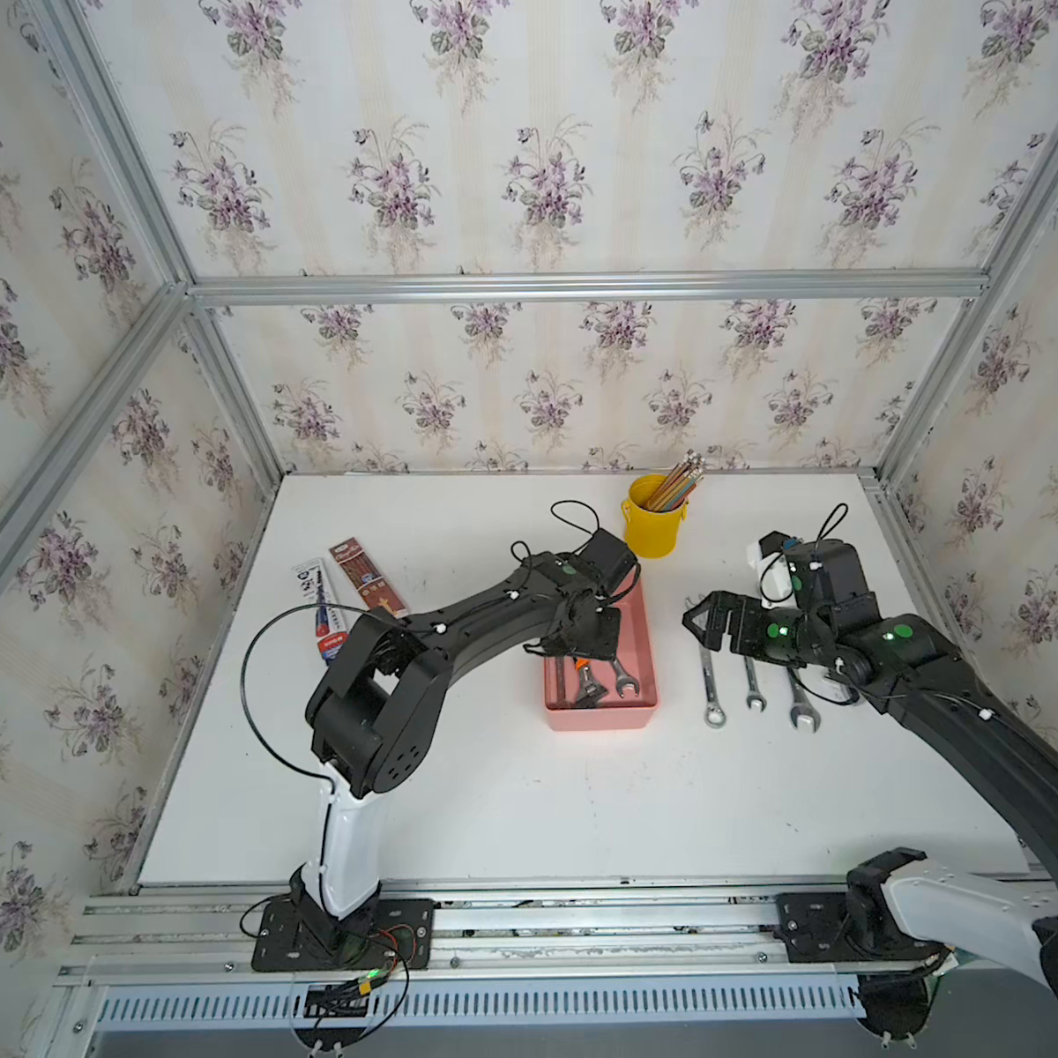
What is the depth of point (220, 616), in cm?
105.9
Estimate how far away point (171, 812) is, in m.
0.850
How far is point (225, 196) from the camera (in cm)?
87.6
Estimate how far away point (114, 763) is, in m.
0.826
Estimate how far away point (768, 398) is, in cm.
116.3
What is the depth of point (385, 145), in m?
0.836
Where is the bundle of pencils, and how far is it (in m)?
(684, 473), 1.010 m
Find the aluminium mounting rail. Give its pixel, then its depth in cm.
(116, 936), 75.9 cm
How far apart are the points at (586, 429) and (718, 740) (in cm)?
59.2
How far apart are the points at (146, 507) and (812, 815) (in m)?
1.003
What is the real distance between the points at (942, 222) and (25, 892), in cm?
141.3
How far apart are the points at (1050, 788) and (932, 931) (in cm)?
24.4
